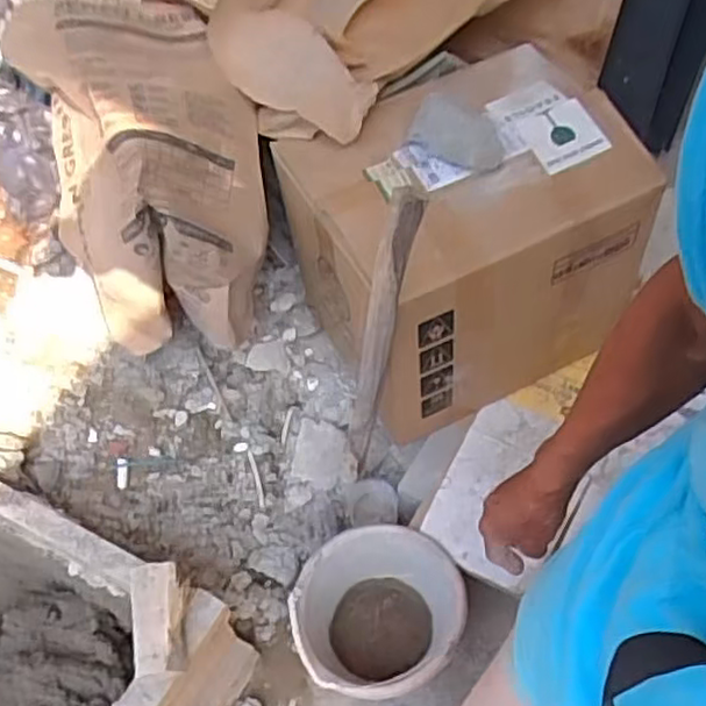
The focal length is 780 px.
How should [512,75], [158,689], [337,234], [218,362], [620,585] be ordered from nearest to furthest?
[620,585], [158,689], [337,234], [512,75], [218,362]

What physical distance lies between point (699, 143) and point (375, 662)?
1.104 m

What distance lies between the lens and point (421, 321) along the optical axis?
40.58 inches

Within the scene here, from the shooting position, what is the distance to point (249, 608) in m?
1.243

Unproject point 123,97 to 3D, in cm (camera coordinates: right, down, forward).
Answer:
(-28.9, -32.0, 106.6)

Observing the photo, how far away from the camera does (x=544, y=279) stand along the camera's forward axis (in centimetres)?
109.0

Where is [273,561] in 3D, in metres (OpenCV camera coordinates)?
(-0.131, 0.353, 1.286)

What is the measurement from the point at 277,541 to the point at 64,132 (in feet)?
2.291

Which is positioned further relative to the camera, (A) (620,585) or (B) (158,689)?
(B) (158,689)

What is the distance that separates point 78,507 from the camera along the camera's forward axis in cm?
120.1

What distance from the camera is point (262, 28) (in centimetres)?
114.2

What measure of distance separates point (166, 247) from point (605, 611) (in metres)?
0.810

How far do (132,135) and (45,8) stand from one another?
0.926 ft

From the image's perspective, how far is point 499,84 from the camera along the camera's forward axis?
1.170 m

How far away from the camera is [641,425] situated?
563mm

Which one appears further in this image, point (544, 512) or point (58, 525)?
point (58, 525)

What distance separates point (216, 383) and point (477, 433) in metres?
0.452

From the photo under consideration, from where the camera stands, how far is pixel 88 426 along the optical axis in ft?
4.073

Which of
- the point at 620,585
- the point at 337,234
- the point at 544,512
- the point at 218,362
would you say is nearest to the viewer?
the point at 620,585

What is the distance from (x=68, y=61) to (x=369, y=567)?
82.6 cm

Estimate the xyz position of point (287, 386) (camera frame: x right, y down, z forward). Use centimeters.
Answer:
(-11.2, 6.6, 139.7)

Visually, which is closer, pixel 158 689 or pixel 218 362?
pixel 158 689

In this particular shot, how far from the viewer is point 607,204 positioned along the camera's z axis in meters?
1.041
